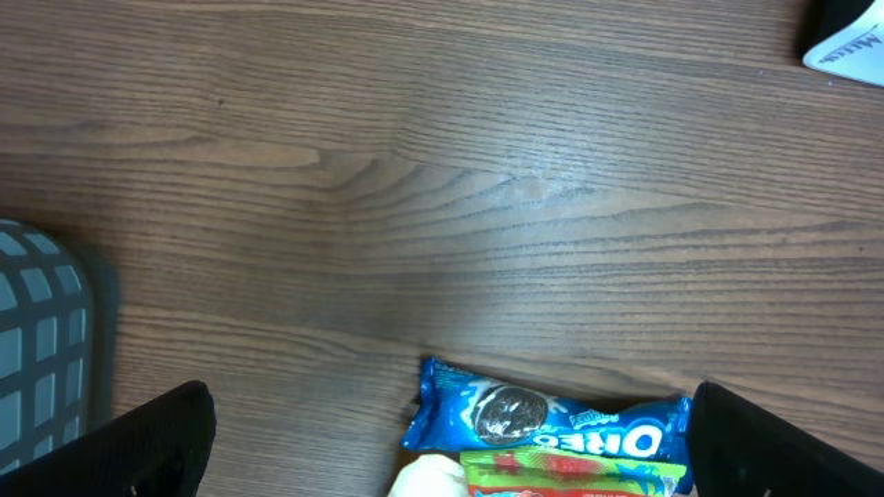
Prompt: Is the gripper going to be short of the grey gridded bin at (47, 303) even after moving 26 cm in the direction it points?
Response: No.

Prompt: Is the gripper going to be short of the snack pouch at (479, 413) even after moving 20 cm in the direction it points?
Response: No.

Prompt: Could you tell me the side and height adjustment to line the gripper up with the snack pouch at (479, 413)?
Response: 2.3 cm right, 14.4 cm down.

Prompt: Estimate the left/right move needed to align the gripper with the grey gridded bin.
Response: 20.9 cm left.

